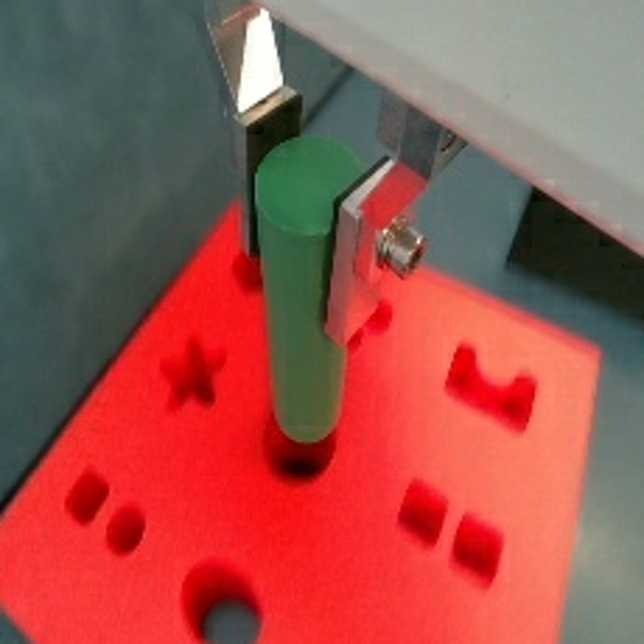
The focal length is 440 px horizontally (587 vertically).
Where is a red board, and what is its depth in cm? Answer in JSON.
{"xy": [424, 572], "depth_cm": 18.6}
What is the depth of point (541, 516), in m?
0.194
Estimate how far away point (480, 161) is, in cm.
39.2
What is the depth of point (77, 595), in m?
0.190
